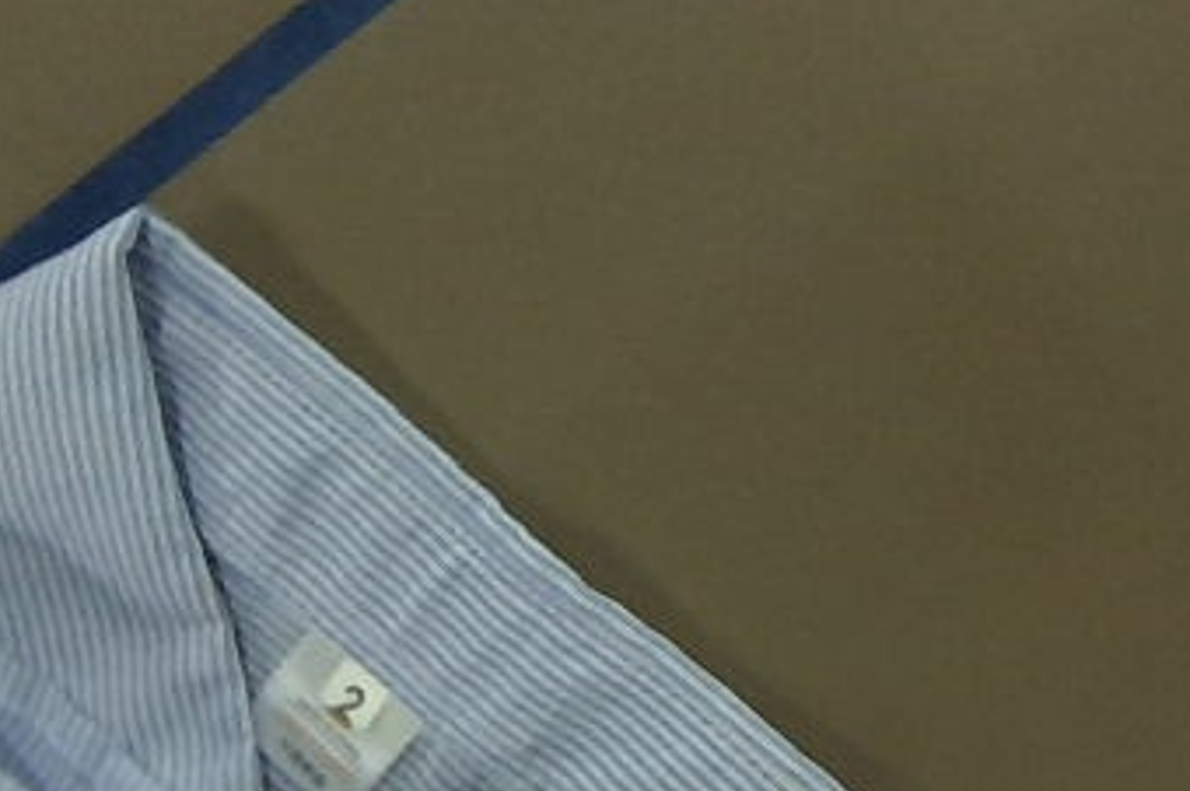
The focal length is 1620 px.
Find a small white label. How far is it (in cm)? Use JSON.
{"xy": [330, 722], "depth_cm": 27.2}
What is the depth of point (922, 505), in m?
0.27
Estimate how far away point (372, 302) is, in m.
0.28
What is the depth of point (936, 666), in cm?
27.0
